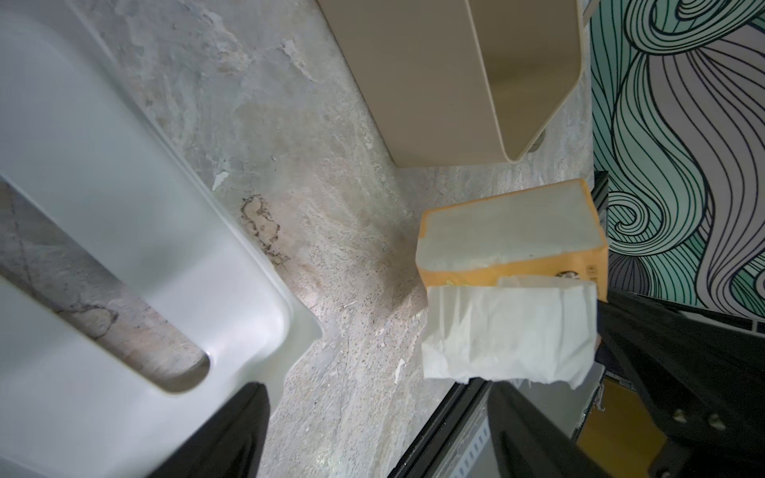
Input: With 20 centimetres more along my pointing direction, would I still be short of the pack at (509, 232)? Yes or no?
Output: No.
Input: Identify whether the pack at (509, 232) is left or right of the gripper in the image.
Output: Right.
